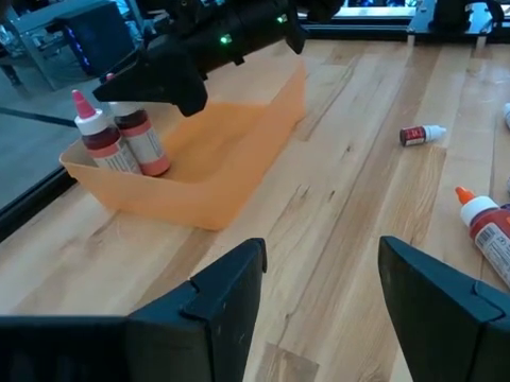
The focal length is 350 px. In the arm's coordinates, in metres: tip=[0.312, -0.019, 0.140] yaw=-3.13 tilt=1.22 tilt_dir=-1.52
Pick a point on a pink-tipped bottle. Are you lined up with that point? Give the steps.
Pink-tipped bottle: at (105, 144)
Spot straight below the gripper: below the picture
Offset right in the picture ≈ -0.201 m
Offset up in the picture ≈ 0.215 m
Picture right, in the arm's axes = (cos(yaw), sin(yaw)) = (cos(-3.13), sin(-3.13)) = (-1.000, -0.012)
Picture up, in the arm's axes = (-sin(yaw), cos(yaw)) = (0.012, -1.000)
Move = offset right × picture right + offset up × picture up = -0.201 × (-1.000, -0.012) + 0.215 × (0.012, -1.000) = (0.204, -0.213) m
Target = tip + move = (0.312, -0.019) + (0.204, -0.213) = (0.516, -0.232) m
Length of the move = √(0.204² + (-0.213)²) = 0.295 m
Lined up (within 0.02 m)? 0.295 ≥ 0.02, so no
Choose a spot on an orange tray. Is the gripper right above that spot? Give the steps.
Orange tray: at (223, 143)
Spot straight below the gripper: below the picture
Offset right in the picture ≈ -0.110 m
Offset up in the picture ≈ 0.303 m
Picture right, in the arm's axes = (cos(yaw), sin(yaw)) = (cos(-3.13), sin(-3.13)) = (-1.000, -0.012)
Picture up, in the arm's axes = (-sin(yaw), cos(yaw)) = (0.012, -1.000)
Move = offset right × picture right + offset up × picture up = -0.110 × (-1.000, -0.012) + 0.303 × (0.012, -1.000) = (0.114, -0.302) m
Target = tip + move = (0.312, -0.019) + (0.114, -0.302) = (0.426, -0.321) m
Length of the move = √(0.114² + (-0.302)²) = 0.323 m
Lined up (within 0.02 m)? 0.323 ≥ 0.02, so no
